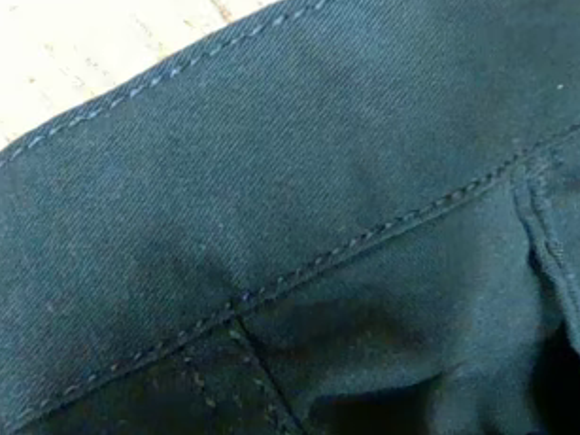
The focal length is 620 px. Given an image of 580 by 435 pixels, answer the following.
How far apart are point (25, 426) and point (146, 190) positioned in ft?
0.11

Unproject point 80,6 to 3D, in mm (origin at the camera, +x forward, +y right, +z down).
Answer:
(101, -33, -33)

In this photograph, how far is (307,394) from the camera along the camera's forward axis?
85 millimetres

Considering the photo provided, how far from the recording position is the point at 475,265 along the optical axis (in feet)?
0.31

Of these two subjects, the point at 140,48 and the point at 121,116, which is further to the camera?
the point at 140,48

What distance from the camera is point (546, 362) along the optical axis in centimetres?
10.5

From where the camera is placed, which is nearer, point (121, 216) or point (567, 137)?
point (121, 216)

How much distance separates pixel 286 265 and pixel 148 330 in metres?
0.02

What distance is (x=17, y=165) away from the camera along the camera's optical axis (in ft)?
0.26

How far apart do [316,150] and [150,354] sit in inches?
1.38

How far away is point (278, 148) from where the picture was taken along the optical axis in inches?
3.29

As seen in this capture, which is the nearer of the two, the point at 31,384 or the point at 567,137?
the point at 31,384

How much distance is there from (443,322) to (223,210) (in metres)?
0.04

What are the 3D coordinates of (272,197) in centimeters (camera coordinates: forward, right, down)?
(8.3, -0.2, -0.3)

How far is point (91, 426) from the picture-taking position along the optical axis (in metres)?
0.08

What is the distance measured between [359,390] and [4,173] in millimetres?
57

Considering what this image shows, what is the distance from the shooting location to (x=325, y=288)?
0.09 metres

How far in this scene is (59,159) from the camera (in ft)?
0.26

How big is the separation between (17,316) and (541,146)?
0.265 ft

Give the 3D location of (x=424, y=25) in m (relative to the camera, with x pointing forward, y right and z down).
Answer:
(0.089, 0.019, -0.028)

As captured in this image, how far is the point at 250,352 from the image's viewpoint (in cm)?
8.3
